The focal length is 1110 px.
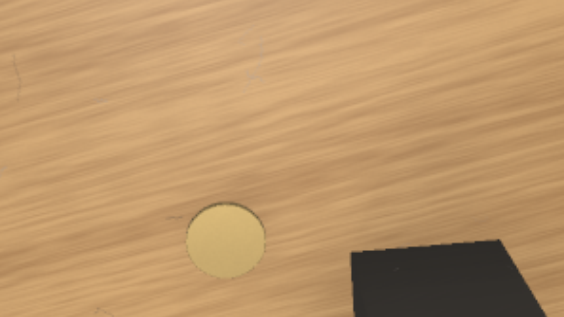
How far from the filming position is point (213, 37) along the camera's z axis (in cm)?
24.5

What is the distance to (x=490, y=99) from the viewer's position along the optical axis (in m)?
0.253

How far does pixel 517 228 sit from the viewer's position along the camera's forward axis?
26.4cm

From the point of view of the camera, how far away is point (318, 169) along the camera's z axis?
25.7 cm

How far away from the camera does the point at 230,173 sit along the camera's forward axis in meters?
0.256

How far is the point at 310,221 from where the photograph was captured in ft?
0.855
